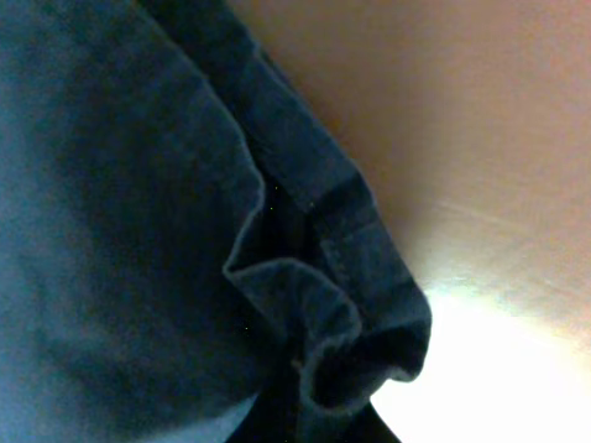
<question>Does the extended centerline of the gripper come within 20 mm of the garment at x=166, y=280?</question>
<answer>No.</answer>
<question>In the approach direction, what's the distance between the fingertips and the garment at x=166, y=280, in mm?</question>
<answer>15 mm.</answer>
